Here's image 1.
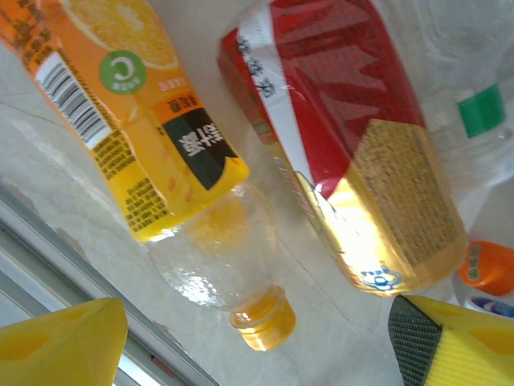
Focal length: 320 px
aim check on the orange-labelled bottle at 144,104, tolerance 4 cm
No.
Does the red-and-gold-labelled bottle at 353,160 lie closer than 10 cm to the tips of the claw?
Yes.
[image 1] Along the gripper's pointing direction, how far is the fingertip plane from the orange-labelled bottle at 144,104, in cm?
5.4 cm.
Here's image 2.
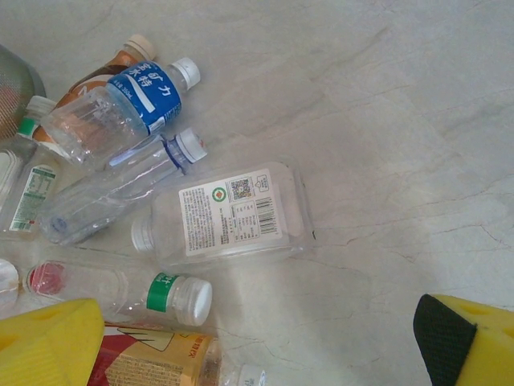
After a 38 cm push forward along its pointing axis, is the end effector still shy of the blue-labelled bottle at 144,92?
No.
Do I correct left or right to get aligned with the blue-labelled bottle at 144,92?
Left.
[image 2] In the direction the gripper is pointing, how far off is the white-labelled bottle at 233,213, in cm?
16.6 cm.
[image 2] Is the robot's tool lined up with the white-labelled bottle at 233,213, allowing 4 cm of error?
No.
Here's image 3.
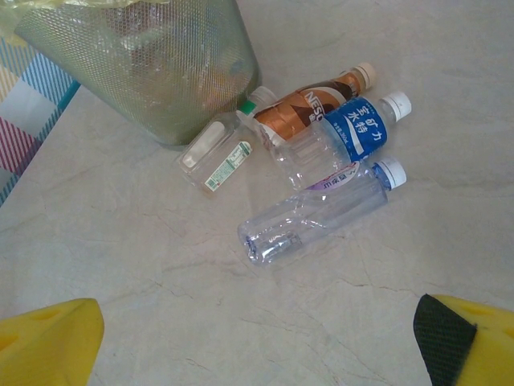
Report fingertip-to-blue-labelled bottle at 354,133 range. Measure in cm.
28.1 cm.
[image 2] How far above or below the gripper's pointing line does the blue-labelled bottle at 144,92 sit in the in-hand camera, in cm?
2.7 cm up.
